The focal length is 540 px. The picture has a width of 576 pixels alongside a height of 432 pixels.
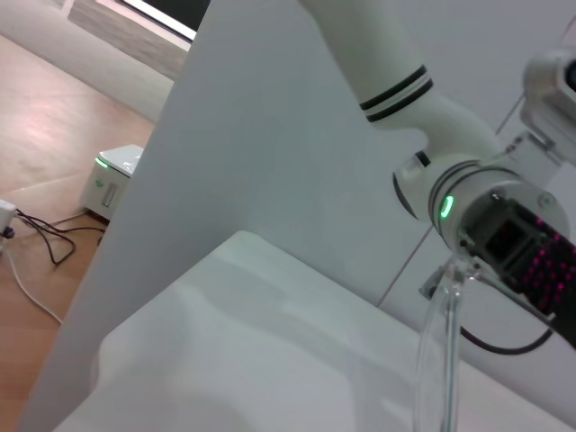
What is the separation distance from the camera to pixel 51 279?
5.462 ft

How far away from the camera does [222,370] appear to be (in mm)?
448

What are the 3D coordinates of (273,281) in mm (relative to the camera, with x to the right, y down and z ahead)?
(-25, 76, 654)

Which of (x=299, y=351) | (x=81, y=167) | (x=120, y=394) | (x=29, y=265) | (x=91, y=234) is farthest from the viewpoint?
(x=81, y=167)

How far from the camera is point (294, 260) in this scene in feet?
2.430

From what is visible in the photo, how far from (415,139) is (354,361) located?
0.284 metres

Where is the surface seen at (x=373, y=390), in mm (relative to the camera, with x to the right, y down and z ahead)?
(80, 174, 553)

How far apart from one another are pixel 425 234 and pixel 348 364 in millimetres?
226

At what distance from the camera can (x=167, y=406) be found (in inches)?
14.89

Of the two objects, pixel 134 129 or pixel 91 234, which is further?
pixel 134 129

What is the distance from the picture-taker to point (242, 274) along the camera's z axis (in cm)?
62.4

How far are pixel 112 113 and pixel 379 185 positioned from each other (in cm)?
312.0

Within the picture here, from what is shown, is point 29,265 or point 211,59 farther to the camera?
point 29,265

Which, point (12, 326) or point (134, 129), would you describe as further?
point (134, 129)

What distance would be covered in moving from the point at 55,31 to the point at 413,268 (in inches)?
175.10

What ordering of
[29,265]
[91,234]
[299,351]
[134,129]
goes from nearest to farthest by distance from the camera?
[299,351] < [29,265] < [91,234] < [134,129]

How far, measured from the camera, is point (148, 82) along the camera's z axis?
14.404 ft

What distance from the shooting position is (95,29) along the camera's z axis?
5154 mm

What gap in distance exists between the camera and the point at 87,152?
2.726 m

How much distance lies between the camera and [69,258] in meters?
1.816

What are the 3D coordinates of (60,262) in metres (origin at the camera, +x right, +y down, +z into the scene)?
(-0.751, 0.143, 1.770)

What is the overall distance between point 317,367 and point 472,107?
1.188 feet

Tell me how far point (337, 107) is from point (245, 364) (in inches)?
13.91
